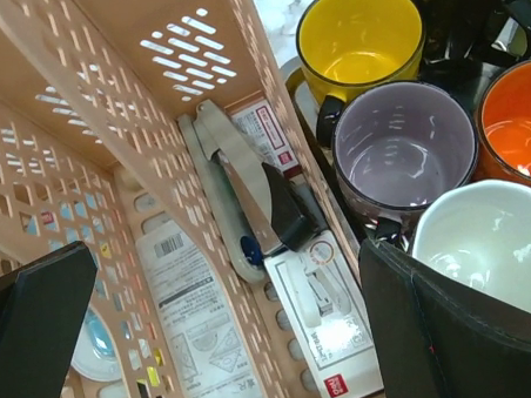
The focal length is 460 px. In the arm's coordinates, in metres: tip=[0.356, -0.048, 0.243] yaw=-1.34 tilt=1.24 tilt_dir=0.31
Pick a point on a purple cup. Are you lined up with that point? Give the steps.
Purple cup: pixel (402, 147)
Spot straight below the gripper: (298, 310)
Offset right in the picture: about 0.085 m
Offset up in the picture: about 0.125 m
Picture right, in the arm's axes = (cos(yaw), sin(yaw)) = (cos(-1.34), sin(-1.34)) = (0.229, -0.973)
Picture up, in the arm's axes = (-sin(yaw), cos(yaw)) = (0.973, 0.229)
Move = offset right * picture right + offset up * picture up = 0.085 * (0.229, -0.973) + 0.125 * (0.973, 0.229) = (0.141, -0.054) m
Target = tip + move = (0.356, -0.048) + (0.141, -0.054) = (0.497, -0.102) m
Length of the move = sqrt(0.141^2 + (-0.054)^2) = 0.151 m
Lined up (within 0.02 m)? 0.151 >= 0.02, so no
